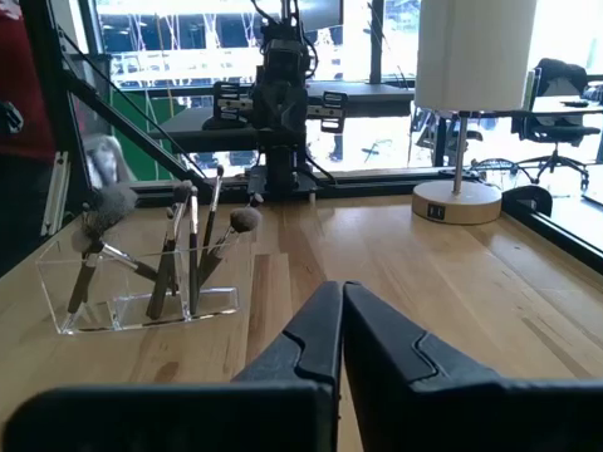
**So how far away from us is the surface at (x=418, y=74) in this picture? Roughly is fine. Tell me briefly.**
The camera is separated from the surface at (x=418, y=74) by 61 cm.

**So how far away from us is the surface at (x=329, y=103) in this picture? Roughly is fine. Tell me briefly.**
The camera is separated from the surface at (x=329, y=103) by 58 cm.

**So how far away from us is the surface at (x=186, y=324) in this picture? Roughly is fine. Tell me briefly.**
The camera is separated from the surface at (x=186, y=324) by 41 cm.

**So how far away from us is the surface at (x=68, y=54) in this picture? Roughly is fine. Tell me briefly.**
The camera is separated from the surface at (x=68, y=54) by 64 cm.

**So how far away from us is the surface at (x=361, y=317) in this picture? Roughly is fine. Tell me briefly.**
The camera is separated from the surface at (x=361, y=317) by 8 cm.

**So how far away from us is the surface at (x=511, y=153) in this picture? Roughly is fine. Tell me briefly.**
The camera is separated from the surface at (x=511, y=153) by 333 cm.

